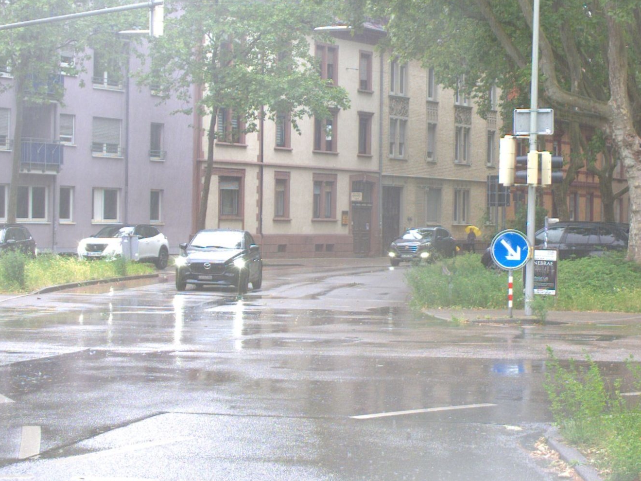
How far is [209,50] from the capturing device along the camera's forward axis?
6618cm

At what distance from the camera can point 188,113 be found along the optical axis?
71.7 m

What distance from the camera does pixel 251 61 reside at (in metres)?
63.0

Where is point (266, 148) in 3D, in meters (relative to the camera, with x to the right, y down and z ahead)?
(-2.50, -4.22, 76.60)

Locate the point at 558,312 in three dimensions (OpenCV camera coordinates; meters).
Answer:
(3.86, 1.17, 27.04)

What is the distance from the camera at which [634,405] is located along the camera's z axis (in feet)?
38.2

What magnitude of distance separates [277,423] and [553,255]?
2075 cm

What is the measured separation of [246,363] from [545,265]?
1428cm

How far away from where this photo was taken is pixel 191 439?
36.3 ft

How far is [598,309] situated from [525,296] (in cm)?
491

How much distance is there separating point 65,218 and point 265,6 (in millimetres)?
11272

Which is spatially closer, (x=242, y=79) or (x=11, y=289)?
(x=11, y=289)

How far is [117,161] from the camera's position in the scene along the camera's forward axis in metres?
67.7

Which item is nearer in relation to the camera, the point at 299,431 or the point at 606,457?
the point at 606,457

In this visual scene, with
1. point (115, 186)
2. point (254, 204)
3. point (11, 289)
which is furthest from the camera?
point (254, 204)

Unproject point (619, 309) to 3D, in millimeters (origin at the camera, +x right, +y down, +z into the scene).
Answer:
(5681, 1293, 31690)

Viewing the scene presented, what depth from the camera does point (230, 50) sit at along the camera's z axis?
6637cm

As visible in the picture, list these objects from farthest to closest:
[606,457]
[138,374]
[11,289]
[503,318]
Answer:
[11,289] > [503,318] > [138,374] > [606,457]

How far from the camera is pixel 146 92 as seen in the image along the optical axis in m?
69.2

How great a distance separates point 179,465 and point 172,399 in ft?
10.7

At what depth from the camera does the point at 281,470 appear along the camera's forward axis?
9.94 m

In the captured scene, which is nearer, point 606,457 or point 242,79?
point 606,457

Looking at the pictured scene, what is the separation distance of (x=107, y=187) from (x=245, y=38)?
11.7 metres
